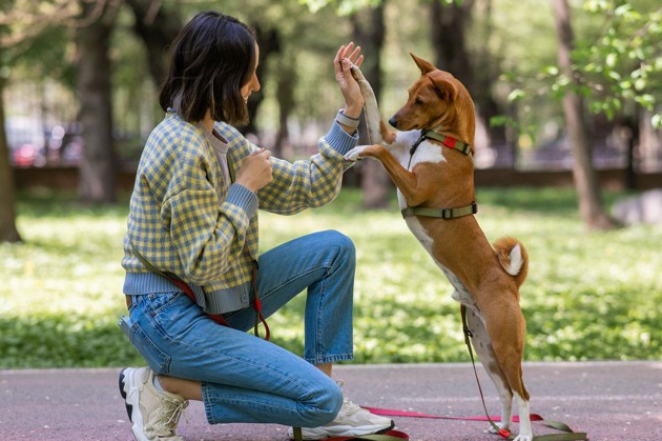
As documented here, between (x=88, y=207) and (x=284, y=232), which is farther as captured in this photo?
(x=88, y=207)

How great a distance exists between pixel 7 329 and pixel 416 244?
782cm

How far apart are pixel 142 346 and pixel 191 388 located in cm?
27

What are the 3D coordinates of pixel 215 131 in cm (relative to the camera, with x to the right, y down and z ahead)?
(-50, -39, 432)

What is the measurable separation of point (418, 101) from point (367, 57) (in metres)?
17.4

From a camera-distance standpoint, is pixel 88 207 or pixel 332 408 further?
pixel 88 207

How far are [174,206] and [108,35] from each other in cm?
1946

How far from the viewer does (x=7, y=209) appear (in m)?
14.1

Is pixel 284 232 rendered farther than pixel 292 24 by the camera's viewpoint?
No

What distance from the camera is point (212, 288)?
4111mm

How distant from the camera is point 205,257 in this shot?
3.85 metres

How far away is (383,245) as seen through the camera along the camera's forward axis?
1481cm

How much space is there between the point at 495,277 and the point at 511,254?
4.8 inches

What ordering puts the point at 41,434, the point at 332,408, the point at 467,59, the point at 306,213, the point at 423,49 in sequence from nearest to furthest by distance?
the point at 332,408 → the point at 41,434 → the point at 306,213 → the point at 467,59 → the point at 423,49

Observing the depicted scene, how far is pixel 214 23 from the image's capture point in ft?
13.3

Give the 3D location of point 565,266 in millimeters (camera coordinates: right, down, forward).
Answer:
(3011, 593, 12612)

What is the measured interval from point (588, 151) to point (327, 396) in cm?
1384

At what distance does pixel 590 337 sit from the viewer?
8226 millimetres

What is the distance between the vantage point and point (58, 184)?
2792 centimetres

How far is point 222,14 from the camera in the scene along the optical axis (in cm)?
415

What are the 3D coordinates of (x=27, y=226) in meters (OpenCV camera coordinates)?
(-5.38, 0.11, 17.45)

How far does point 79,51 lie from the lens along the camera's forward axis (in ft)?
72.9

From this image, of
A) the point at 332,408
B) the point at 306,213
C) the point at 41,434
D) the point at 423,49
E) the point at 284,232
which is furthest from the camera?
the point at 423,49
